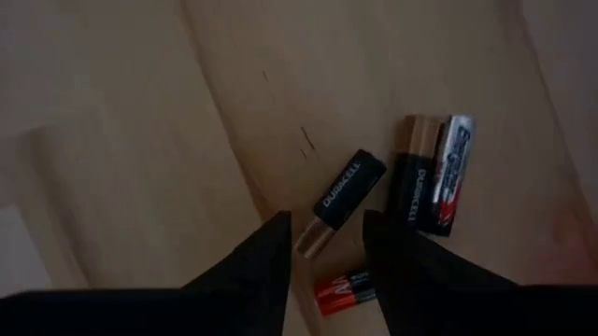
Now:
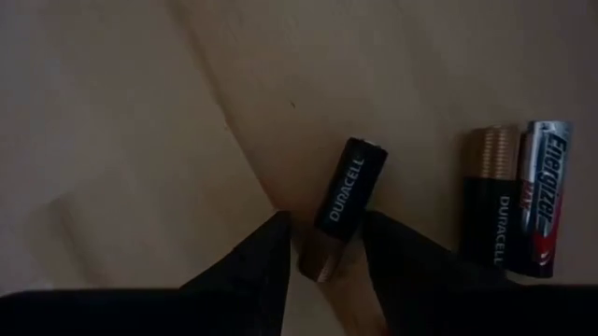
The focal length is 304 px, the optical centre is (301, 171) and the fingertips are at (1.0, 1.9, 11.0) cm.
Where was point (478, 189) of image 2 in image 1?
[406, 163]
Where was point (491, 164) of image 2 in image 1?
[417, 144]
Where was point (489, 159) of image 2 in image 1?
[415, 139]
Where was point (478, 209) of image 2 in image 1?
[403, 178]
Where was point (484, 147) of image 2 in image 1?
[413, 130]
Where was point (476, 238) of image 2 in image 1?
[399, 201]
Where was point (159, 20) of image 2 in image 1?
out of view
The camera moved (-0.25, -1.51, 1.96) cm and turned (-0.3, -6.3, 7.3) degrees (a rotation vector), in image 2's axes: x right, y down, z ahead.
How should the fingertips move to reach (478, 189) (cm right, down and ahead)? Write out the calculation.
In image 1: (406, 163)
Lens distortion: small
With the camera's turn undone = (406, 163) rotated by (0.3, 6.3, -7.3) degrees = (443, 145)
Shift in y = 145 - 189 = -44 px
Pixels from centre = 145 - 171 = -26 px
Depth = (focal length * move down - pixels from centre * move ahead) / shift = (304 * (-1.51) - (-26) * 1.96) / (-44) = (-459.04 - (-50.96)) / (-44) = -408.08 / (-44) = 9.3 cm
Right of the camera = (x - centre x) * depth / focal length = (478 - 301) * 9.3 / 304 = 5.4 cm
Down from the camera = (y - centre y) * depth / focal length = (189 - 171) * 9.3 / 304 = 0.6 cm
Offset = (right, down, depth) - fingertips = (5.4, 0.6, 9.3) - (1.0, 1.9, 11.0) = (4.4, -1.3, -1.7) cm
Would the fingertips close on that exact spot? no
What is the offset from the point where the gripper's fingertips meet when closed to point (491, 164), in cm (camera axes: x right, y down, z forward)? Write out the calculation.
In image 1: (417, 144)
Lens distortion: small
With the camera's turn undone = (417, 144) rotated by (0.3, 6.3, -7.3) degrees = (452, 124)
Shift in y = 124 - 164 = -40 px
Pixels from centre = 124 - 171 = -47 px
Depth = (focal length * move down - pixels from centre * move ahead) / shift = (304 * (-1.51) - (-47) * 1.96) / (-40) = (-459.04 - (-92.12)) / (-40) = -366.92 / (-40) = 9.2 cm
Right of the camera = (x - centre x) * depth / focal length = (491 - 301) * 9.2 / 304 = 5.7 cm
Down from the camera = (y - centre y) * depth / focal length = (164 - 171) * 9.2 / 304 = -0.2 cm
Offset = (right, down, depth) - fingertips = (5.7, -0.2, 9.2) - (1.0, 1.9, 11.0) = (4.7, -2.1, -1.8) cm
Would the fingertips close on that exact spot? no
